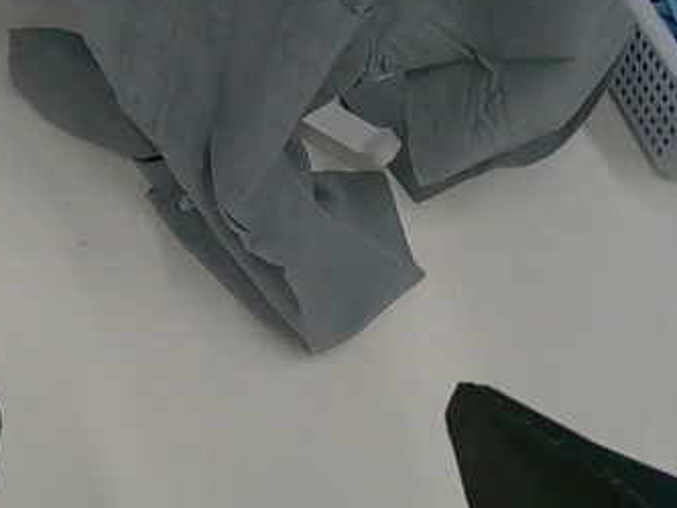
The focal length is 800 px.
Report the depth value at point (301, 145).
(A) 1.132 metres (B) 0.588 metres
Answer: (B)
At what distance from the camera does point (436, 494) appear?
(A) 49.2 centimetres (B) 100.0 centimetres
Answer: (A)
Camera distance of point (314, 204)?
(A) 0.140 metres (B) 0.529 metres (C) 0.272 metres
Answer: (B)
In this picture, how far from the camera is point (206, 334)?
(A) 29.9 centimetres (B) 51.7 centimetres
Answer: (B)
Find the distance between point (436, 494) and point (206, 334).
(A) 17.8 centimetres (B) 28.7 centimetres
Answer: (A)
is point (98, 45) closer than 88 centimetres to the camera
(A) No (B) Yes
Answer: (B)
